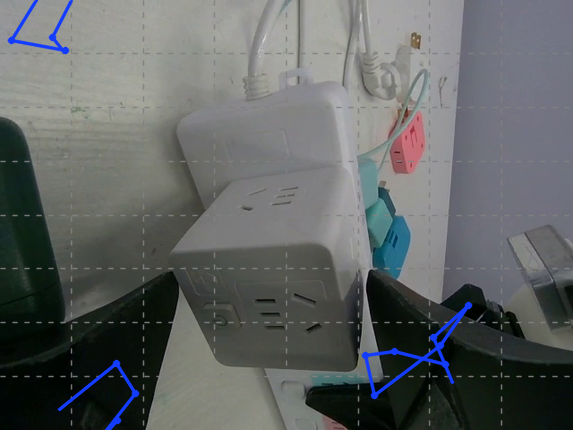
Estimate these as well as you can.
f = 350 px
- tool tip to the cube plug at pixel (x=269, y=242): 4.5 cm
